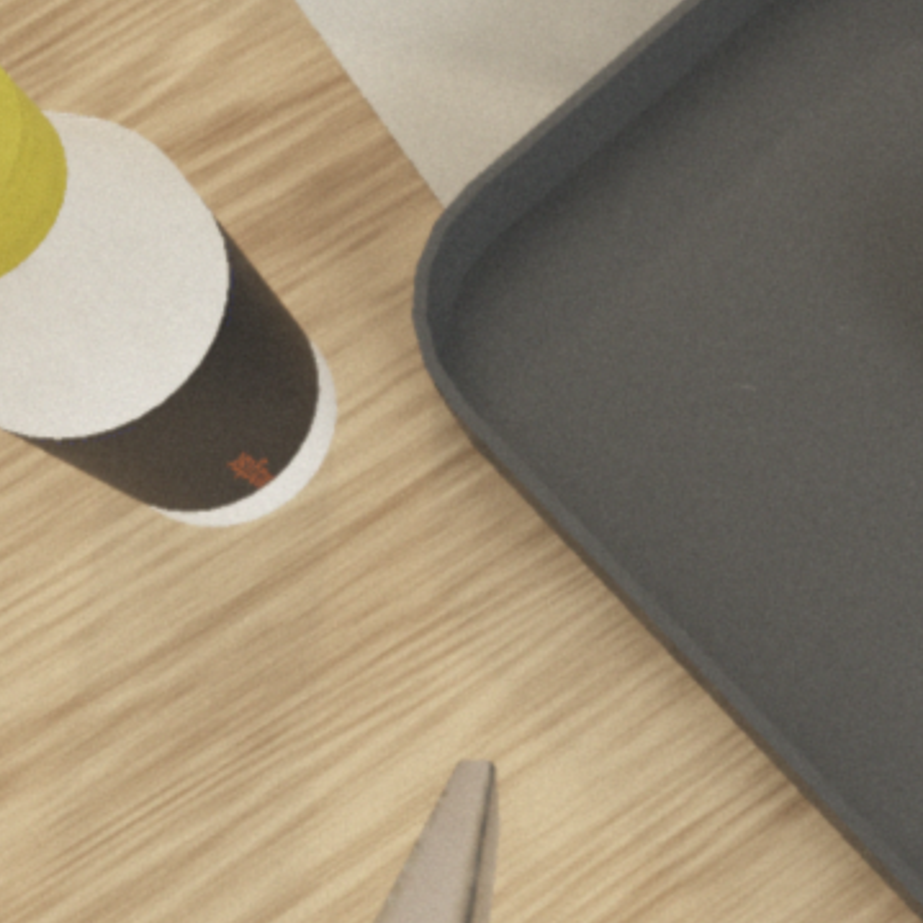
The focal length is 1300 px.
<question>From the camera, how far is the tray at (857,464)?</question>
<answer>0.266 meters</answer>
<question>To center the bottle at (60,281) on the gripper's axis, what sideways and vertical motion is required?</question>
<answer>left: 0.086 meters and up: 0.019 meters</answer>
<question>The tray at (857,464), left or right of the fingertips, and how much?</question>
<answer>right: 0.036 meters</answer>
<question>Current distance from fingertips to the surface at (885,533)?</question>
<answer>0.148 meters</answer>
